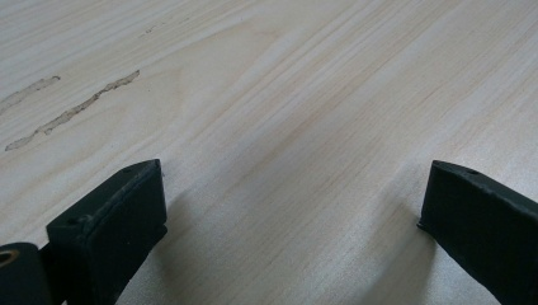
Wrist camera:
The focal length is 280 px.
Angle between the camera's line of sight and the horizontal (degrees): 64°
